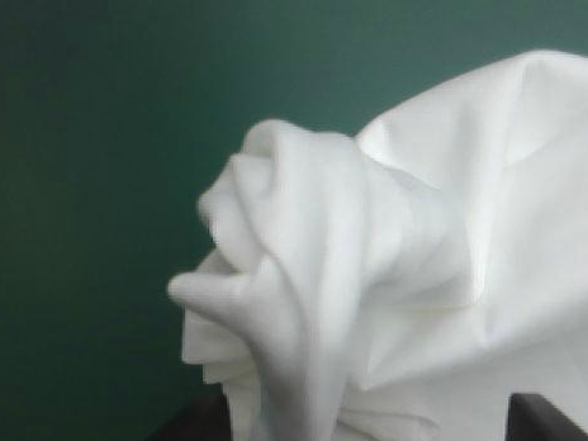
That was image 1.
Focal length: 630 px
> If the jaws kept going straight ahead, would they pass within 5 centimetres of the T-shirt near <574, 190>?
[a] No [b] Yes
[a]
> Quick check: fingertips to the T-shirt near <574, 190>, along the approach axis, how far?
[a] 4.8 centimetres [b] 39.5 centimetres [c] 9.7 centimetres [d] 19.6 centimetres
[c]
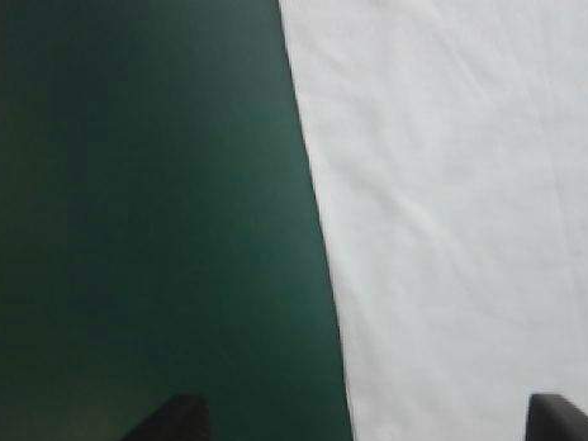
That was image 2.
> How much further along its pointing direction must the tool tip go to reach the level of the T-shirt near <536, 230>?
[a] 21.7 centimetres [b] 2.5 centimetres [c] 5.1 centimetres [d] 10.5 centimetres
[a]
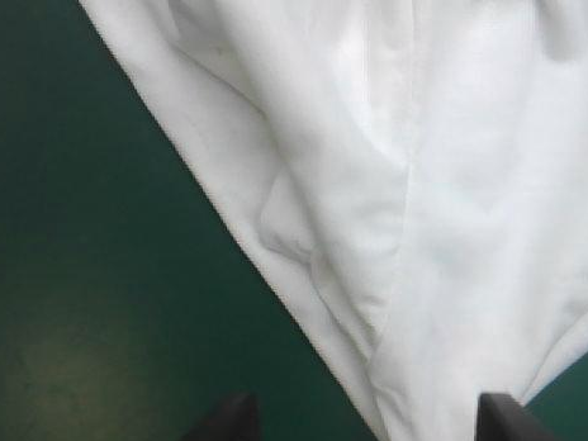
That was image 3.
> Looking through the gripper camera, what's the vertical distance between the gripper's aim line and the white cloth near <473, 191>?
1.4 centimetres up
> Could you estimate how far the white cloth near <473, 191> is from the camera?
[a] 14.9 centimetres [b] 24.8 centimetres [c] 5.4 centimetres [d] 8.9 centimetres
[b]
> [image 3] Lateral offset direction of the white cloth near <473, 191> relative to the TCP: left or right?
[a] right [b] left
[a]
